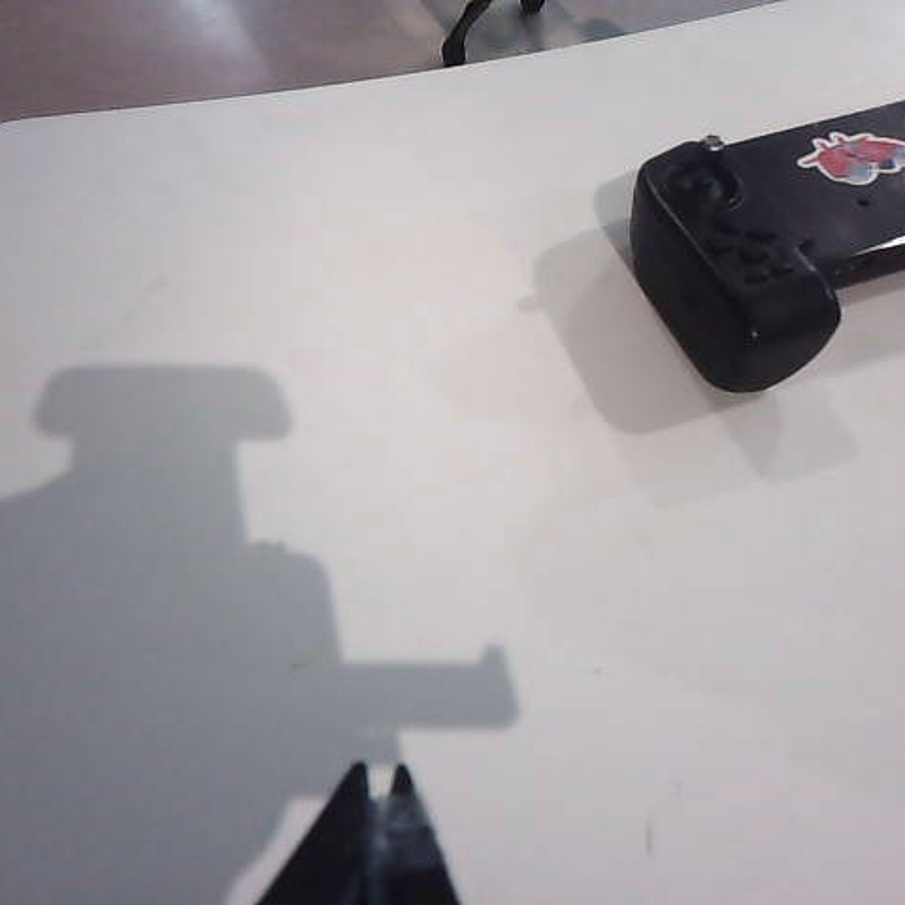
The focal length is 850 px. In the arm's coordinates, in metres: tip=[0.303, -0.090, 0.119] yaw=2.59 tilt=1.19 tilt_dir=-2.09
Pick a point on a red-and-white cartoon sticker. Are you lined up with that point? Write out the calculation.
Red-and-white cartoon sticker: at (847, 159)
Where the gripper would land if it went straight down: below the image
Error right in the image ≈ 0.157 m
Error up in the image ≈ 0.293 m
Image right, in the arm's axes = (cos(yaw), sin(yaw)) = (cos(2.59), sin(2.59)) = (-0.852, 0.524)
Image up, in the arm's axes = (-sin(yaw), cos(yaw)) = (-0.524, -0.852)
Move = error right * image right + error up * image up = 0.157 * (-0.852, 0.524) + 0.293 * (-0.524, -0.852) = (-0.287, -0.167) m
Target = tip + move = (0.303, -0.090) + (-0.287, -0.167) = (0.016, -0.257) m
Length of the move = sqrt((-0.287)^2 + (-0.167)^2) = 0.332 m
Lined up (within 0.02 m)? 0.332 >= 0.02, so no
